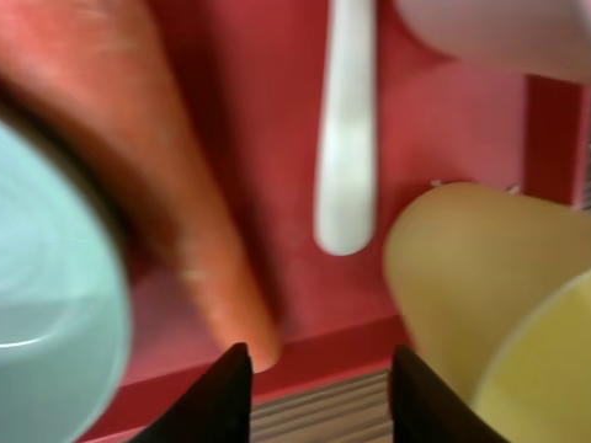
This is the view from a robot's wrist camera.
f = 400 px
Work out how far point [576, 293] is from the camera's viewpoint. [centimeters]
roughly 12.6 cm
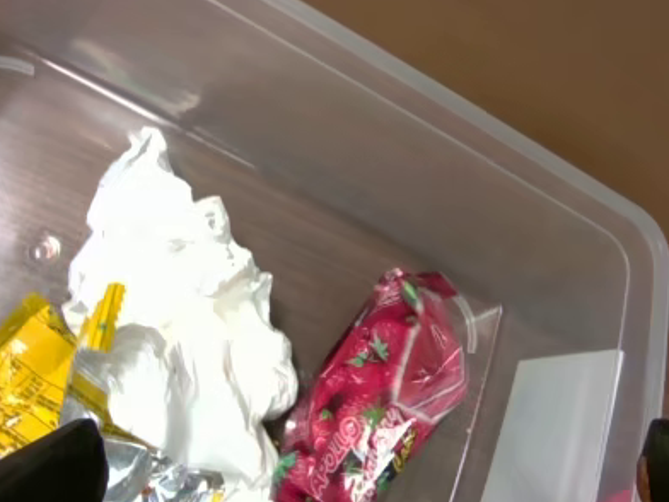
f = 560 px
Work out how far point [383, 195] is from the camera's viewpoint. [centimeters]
roughly 24.7 cm
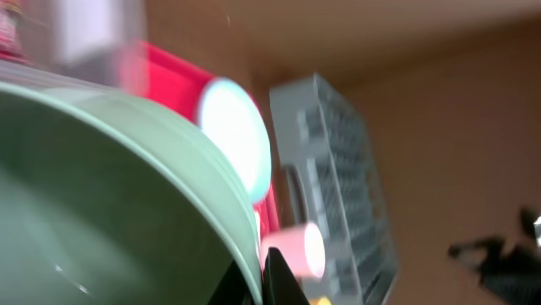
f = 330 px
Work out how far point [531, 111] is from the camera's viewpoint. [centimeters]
roughly 84.9 cm
